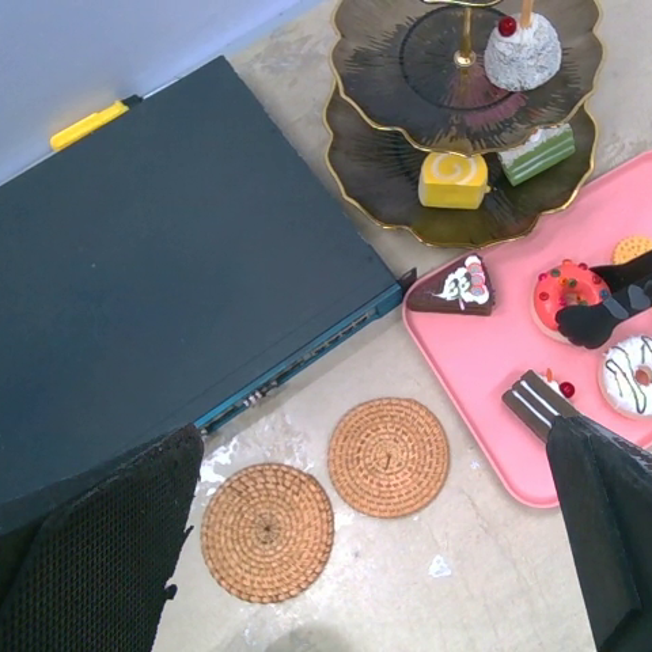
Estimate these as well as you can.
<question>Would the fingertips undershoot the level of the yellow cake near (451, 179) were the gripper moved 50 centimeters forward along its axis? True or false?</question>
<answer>false</answer>
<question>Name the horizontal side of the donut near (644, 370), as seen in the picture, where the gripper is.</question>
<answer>left</answer>
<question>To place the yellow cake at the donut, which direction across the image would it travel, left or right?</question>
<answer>right</answer>
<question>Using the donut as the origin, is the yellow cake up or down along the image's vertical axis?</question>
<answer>up</answer>
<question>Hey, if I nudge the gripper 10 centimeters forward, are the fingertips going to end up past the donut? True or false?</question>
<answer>false</answer>
